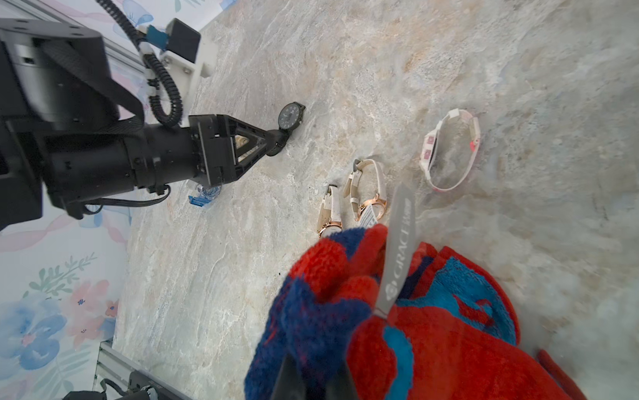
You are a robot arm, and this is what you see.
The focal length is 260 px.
**Question:** Going by depth from the camera, is the spot at (308, 90) the nearer one relative to the spot at (94, 95)? Yes or no?
**Answer:** no

**Question:** Between the spot at (16, 181) and the spot at (338, 88), which is at greater depth? Tell me briefly.
**Answer:** Probably the spot at (338, 88).

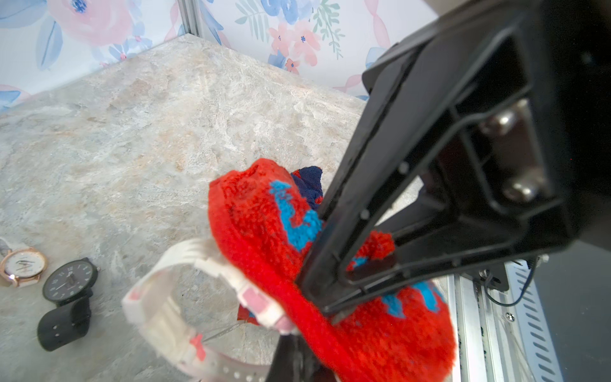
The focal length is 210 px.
**Question:** Going by depth from the camera, is the spot at (64, 328) the nearer one relative to the spot at (287, 269)? Yes or no?
**Answer:** no

**Question:** Between the spot at (107, 95) and the spot at (284, 231), which is at greater depth? Tell me briefly.
**Answer:** Probably the spot at (107, 95).

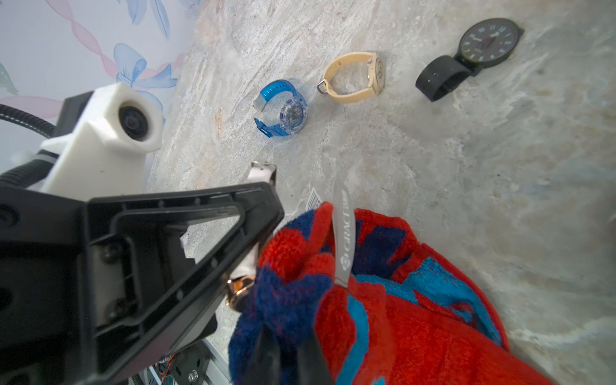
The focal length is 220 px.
**Question:** Going by depth from the camera, is the spot at (56, 157) the nearer one relative to the spot at (444, 305)? Yes or no?
**Answer:** yes

**Question:** Between the spot at (498, 183) and the spot at (372, 188), which is at greater depth? Tell me briefly.
**Answer:** Probably the spot at (372, 188).

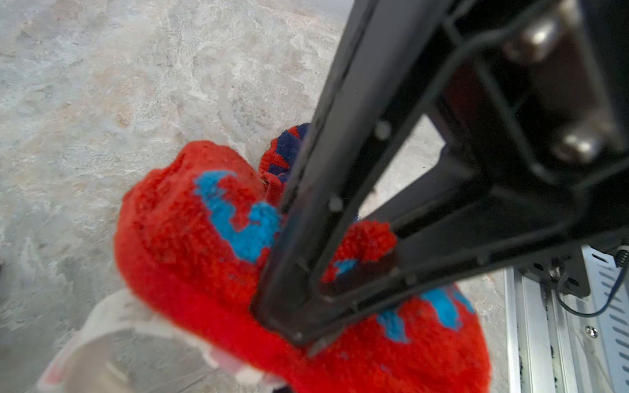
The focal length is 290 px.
**Question:** Going by depth from the camera, is the spot at (86, 159) the nearer one relative to the spot at (304, 344)? Yes or no?
**Answer:** no

**Question:** Between the spot at (255, 252) and the spot at (81, 222), which is at greater depth? Tell me briefly.
**Answer:** Probably the spot at (81, 222).

